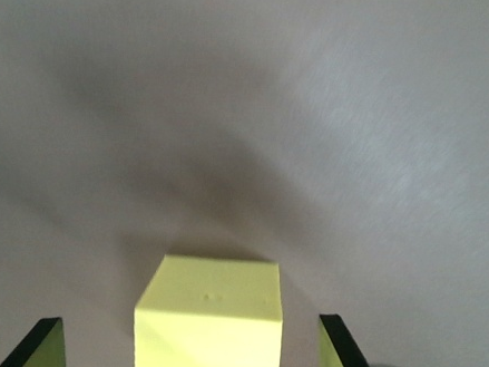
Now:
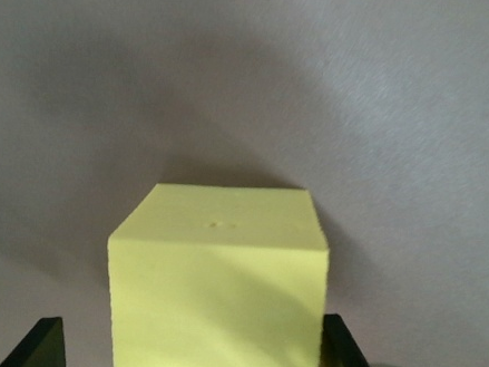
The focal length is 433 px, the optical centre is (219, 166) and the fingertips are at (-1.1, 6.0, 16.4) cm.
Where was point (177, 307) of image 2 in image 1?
[181, 358]
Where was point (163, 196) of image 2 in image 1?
[170, 269]
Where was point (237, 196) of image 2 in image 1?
[225, 269]
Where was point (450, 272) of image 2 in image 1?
[385, 327]
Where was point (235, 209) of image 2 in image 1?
[222, 282]
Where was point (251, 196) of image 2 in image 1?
[235, 269]
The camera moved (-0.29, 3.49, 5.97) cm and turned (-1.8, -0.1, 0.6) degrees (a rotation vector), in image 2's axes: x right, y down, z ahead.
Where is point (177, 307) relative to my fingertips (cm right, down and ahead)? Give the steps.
Match in image 1: (181, 358)
Lens distortion: small, but there's too little parallax to triangulate reliably
Depth by eye ≈ 12.7 cm
Right of the camera = (x - centre x) × depth / focal length = (177 - 219) × 12.7 / 433 = -1.2 cm
Down from the camera = (y - centre y) × depth / focal length = (307 - 166) × 12.7 / 433 = 4.1 cm
From the fingertips = (right, down, depth) - fingertips = (-1.2, 4.1, 12.7) - (-1.1, 6.0, 16.4) = (-0.1, -1.9, -3.7) cm
If I closed now, would that point be between the fingertips? no
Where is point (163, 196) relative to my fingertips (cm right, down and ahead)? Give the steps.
Match in image 1: (170, 269)
Lens distortion: small
Corrected for the turn = (170, 269) rotated by (1.8, 0.1, -0.6) degrees = (172, 255)
Parallax in y = 255 - 196 = 59 px
Pixels from centre = 255 - 166 = 89 px
Depth = (focal length × move down - pixels from centre × move ahead) / parallax = (433 × 3.49 - 89 × 5.97) / 59 = (1511.17 - 531.33) / 59 = 979.84 / 59 = 16.6 cm
Right of the camera = (x - centre x) × depth / focal length = (163 - 219) × 16.6 / 433 = -2.1 cm
Down from the camera = (y - centre y) × depth / focal length = (196 - 166) × 16.6 / 433 = 1.2 cm
From the fingertips = (right, down, depth) - fingertips = (-2.1, 1.2, 16.6) - (-1.1, 6.0, 16.4) = (-1.0, -4.8, 0.2) cm
If I closed now, would that point be between the fingertips? no
